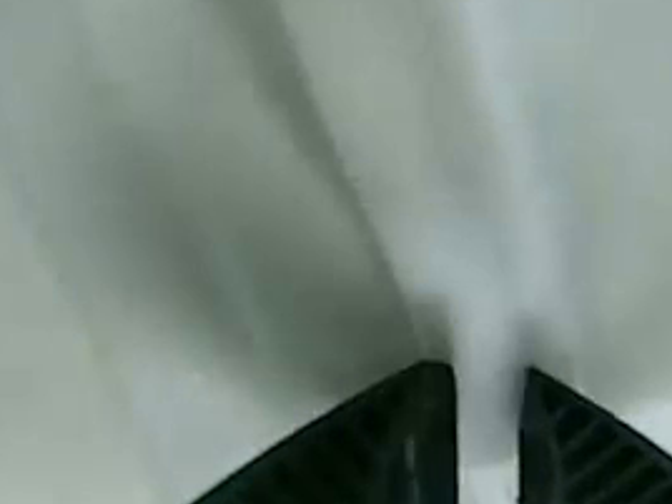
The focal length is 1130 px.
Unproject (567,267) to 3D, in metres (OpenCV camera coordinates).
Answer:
(0.025, 0.002, 0.119)

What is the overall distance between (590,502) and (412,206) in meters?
0.035

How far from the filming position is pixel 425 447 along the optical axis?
0.118 metres

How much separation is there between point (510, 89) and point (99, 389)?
0.173ft

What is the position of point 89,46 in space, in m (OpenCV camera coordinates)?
(-0.022, -0.019, 0.110)

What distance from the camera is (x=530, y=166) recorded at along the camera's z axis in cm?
11.4

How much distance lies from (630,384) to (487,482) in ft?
0.065

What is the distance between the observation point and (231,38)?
10.9 cm

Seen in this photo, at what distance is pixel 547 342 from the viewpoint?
0.122 m

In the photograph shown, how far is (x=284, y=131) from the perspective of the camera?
4.44 inches

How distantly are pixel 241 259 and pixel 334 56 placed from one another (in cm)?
2.3

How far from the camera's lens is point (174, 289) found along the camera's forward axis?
11.9 centimetres

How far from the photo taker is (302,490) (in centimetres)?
10.8

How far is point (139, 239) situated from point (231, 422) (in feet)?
0.074

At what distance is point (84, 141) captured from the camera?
113 millimetres

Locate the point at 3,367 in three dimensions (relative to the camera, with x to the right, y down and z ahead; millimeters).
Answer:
(-33, 12, 123)

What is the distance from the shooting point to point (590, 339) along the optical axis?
122 millimetres
